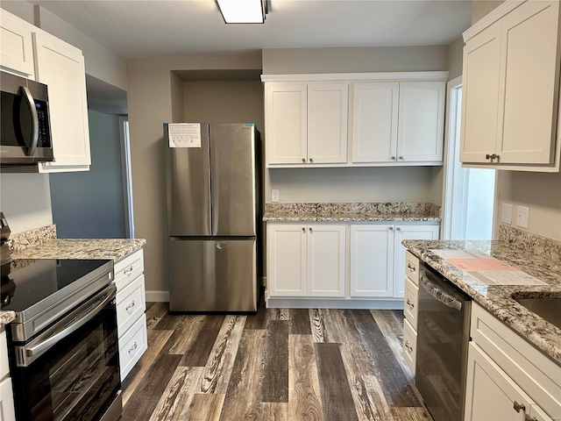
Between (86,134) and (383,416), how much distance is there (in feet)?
8.36

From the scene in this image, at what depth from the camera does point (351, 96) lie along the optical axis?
11.0 feet

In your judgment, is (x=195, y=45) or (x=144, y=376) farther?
(x=195, y=45)

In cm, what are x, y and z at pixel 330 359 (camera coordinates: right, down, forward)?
(37, 110, 263)

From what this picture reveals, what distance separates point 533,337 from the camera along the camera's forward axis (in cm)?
107

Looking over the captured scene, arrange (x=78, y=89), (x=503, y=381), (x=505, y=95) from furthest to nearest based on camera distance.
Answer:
(x=78, y=89), (x=505, y=95), (x=503, y=381)

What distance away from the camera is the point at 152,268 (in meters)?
3.81

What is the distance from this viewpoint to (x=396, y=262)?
341cm

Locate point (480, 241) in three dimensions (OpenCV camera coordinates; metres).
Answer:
(1.28, 0.20, 2.26)

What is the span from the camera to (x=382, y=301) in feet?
11.6

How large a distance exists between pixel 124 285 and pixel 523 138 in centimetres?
229

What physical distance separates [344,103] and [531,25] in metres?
1.86

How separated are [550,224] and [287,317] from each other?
2.26 metres

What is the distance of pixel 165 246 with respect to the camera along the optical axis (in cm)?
377

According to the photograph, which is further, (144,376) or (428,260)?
(144,376)

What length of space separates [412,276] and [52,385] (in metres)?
1.95

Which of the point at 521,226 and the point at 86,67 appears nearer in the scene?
the point at 521,226

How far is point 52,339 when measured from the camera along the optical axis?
1429 mm

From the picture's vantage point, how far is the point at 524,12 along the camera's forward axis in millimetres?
1615

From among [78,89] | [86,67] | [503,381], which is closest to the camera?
[503,381]

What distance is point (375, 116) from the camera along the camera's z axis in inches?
132

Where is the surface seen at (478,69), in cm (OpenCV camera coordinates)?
(113, -81, 203)

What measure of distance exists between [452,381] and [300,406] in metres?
0.91
